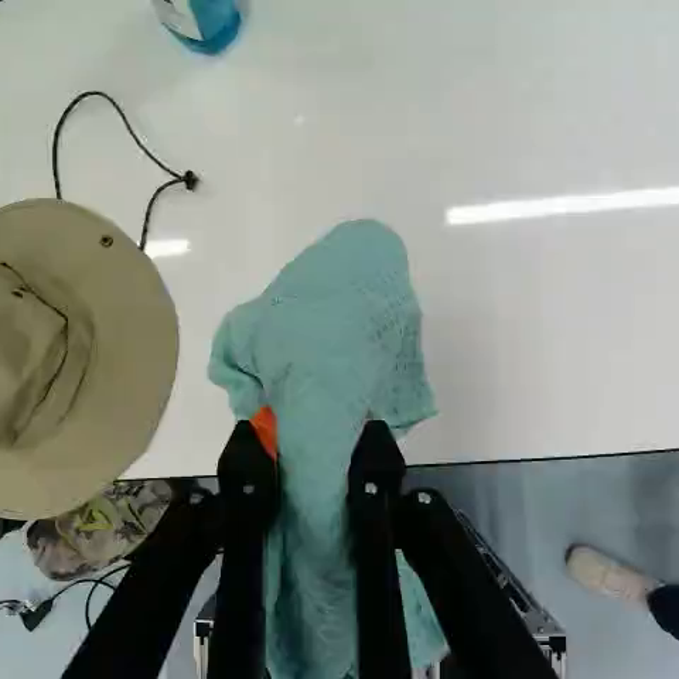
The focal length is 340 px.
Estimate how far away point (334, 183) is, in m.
0.332
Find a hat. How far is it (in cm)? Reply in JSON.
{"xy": [21, 352], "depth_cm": 27.4}
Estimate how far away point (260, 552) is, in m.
0.103
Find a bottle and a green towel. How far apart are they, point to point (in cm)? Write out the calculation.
Bottle: at (204, 24), depth ≈ 32.6 cm
Green towel: at (320, 350), depth ≈ 11.6 cm
Gap across the image ≈ 33.7 cm
Depth gap = 32.6 − 11.6 = 21.0 cm
Straight-line distance = √(gap across the image² + depth gap²) = √(33.7² + 21.0²) = 39.7 cm
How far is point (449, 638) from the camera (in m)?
0.100
